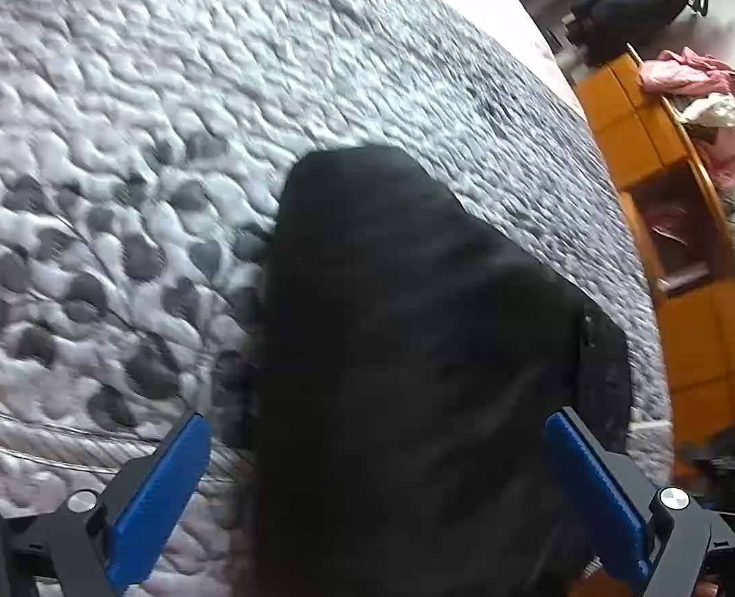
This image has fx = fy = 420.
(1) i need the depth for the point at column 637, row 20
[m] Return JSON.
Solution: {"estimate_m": 1.64}
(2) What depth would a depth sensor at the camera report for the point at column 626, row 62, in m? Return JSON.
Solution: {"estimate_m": 1.74}
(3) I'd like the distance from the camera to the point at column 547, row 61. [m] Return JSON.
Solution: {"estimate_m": 0.79}
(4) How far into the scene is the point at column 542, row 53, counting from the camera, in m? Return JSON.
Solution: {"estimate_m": 0.80}
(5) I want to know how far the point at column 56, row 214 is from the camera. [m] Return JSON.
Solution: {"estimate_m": 0.15}
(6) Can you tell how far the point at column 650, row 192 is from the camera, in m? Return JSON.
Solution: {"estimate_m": 1.73}
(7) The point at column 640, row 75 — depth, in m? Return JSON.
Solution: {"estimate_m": 1.62}
